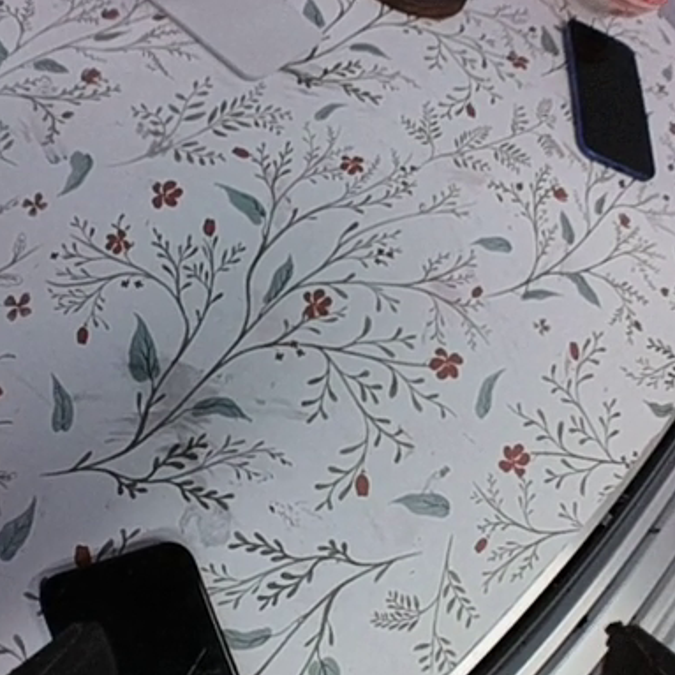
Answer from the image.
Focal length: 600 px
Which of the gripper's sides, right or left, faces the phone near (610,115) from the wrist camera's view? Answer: right
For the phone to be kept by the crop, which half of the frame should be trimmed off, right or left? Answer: left
